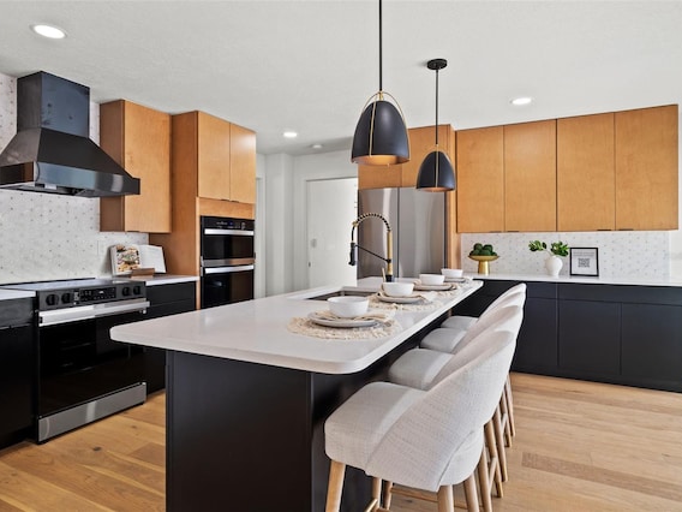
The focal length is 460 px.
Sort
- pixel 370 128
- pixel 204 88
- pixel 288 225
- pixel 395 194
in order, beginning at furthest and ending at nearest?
pixel 288 225
pixel 395 194
pixel 204 88
pixel 370 128

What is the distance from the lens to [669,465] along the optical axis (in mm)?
2456

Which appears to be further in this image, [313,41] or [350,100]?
[350,100]

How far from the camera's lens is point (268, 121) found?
435 centimetres

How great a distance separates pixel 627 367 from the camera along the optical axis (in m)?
3.85

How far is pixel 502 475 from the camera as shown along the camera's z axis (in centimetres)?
227

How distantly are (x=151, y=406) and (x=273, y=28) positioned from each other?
8.69 ft

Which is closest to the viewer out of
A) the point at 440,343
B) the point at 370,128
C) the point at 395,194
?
the point at 370,128

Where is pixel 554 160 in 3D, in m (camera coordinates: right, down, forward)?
(1.99, -0.90, 4.37)

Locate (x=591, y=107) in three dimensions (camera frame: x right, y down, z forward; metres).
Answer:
(2.13, -1.26, 3.98)

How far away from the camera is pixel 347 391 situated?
5.62 feet

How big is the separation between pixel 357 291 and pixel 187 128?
2290 millimetres

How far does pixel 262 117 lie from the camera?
4192mm

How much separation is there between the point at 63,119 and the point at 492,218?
381 cm

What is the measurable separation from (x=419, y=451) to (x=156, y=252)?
3475 mm

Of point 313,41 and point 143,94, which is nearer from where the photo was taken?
point 313,41

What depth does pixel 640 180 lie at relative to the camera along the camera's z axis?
4064mm

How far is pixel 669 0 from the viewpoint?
2.28 meters

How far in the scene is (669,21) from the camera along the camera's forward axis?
2.48m

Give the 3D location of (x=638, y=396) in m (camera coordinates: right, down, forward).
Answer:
(2.29, 1.08, 3.61)

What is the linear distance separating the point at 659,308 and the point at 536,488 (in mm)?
2350

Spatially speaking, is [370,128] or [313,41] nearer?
[370,128]

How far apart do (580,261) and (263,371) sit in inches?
159
